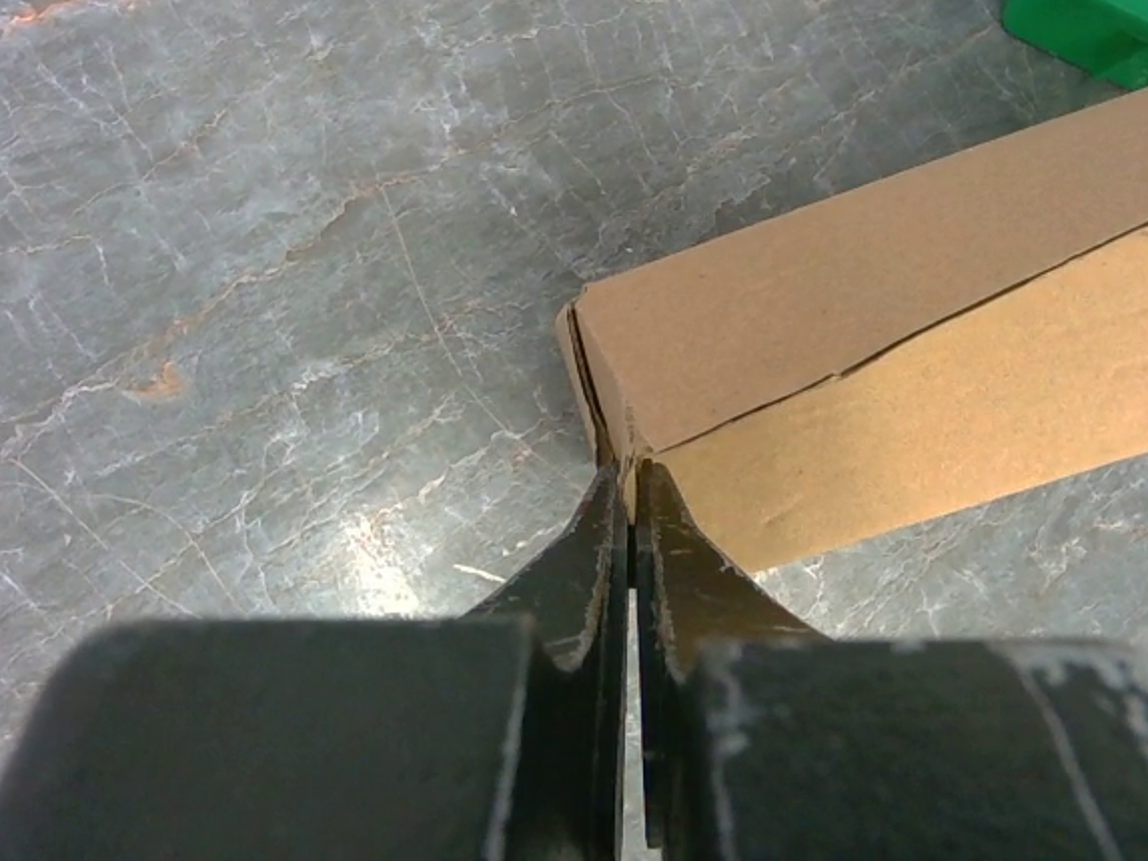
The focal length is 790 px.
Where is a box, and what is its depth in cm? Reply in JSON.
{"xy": [1030, 309], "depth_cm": 16.3}
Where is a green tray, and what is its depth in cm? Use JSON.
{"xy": [1070, 1], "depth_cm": 33.0}
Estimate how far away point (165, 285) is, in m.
0.303
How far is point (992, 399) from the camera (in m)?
0.166
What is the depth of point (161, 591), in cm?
29.9
